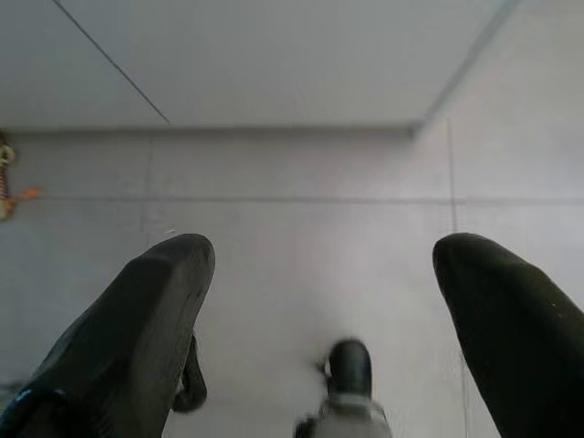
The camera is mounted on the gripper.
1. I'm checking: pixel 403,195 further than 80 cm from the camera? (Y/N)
N.
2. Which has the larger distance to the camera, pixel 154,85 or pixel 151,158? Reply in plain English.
pixel 151,158
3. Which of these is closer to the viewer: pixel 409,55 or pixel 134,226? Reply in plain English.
The closer one is pixel 409,55.
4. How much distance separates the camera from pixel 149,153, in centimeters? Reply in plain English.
It's roughly 70.3 cm from the lens.
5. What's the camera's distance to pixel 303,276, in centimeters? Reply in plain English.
I'd say 64.3 cm.
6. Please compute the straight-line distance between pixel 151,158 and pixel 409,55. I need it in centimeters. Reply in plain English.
Just about 49.6 cm.
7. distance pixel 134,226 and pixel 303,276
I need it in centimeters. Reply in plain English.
32.8 cm
